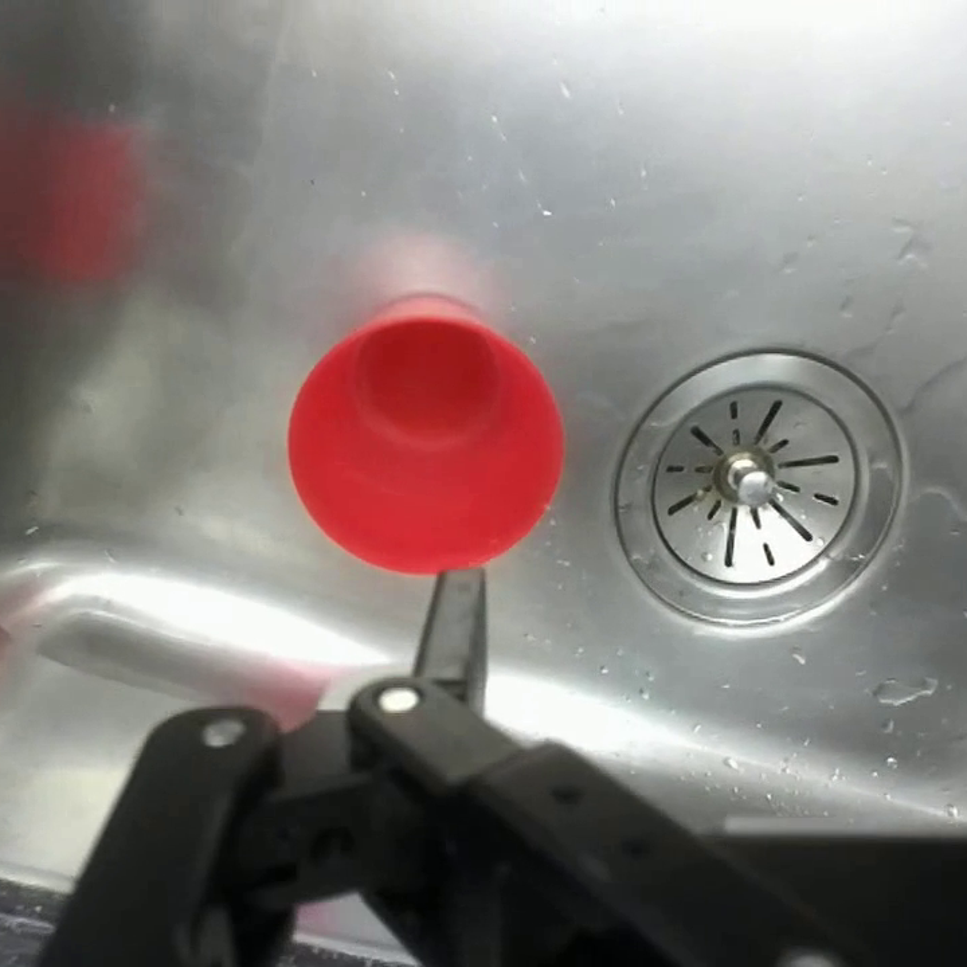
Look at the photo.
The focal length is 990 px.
- If this image were rotated a full 360 degrees, on which side of the red cup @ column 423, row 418 would the drain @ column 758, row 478 be, right or left?
[A] left
[B] right
- B
- Tap the red cup on its side farthest from the drain. Does it scoot left or right as the camera sees it?
[A] right
[B] left
- A
